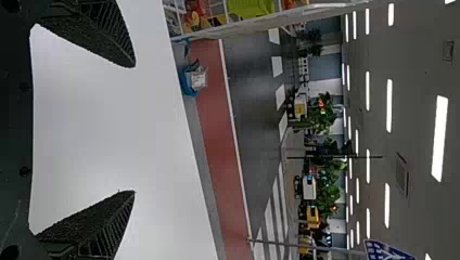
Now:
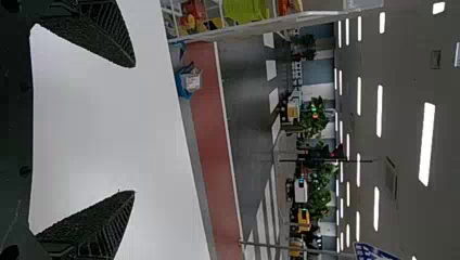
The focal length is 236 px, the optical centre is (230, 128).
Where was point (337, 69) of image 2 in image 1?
[345, 64]
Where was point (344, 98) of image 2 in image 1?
[352, 93]
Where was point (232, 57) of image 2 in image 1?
[237, 54]
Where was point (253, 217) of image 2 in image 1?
[261, 214]
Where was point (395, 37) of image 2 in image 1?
[405, 29]
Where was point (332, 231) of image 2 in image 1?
[342, 228]
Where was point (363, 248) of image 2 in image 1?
[375, 245]
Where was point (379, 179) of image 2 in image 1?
[389, 175]
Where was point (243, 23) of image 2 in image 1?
[247, 18]
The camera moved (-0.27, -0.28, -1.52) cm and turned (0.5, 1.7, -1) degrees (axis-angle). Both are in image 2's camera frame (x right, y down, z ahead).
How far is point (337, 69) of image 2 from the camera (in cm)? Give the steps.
In image 1: (345, 64)
Lens distortion: small
With the camera's turn undone = (345, 64) rotated by (-0.5, -1.7, 1) degrees = (337, 69)
Shift in x = 337 - 337 = 0 px, too small to triangulate
Depth by eye ≈ 882.9 cm
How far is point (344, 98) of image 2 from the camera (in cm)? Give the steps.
In image 1: (352, 93)
Lens distortion: small
With the camera's turn undone = (352, 93) rotated by (-0.5, -1.7, 1) degrees = (344, 98)
Shift in x = 344 - 344 = 0 px, too small to triangulate
Depth by eye ≈ 861.4 cm
